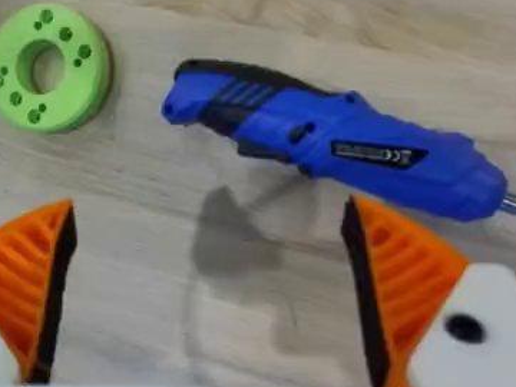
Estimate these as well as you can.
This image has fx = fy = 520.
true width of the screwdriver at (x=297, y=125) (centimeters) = 4.4
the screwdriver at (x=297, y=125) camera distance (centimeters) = 28.5
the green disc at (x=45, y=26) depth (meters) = 0.358
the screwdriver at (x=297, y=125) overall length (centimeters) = 18.7
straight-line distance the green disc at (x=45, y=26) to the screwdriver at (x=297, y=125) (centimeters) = 19.1
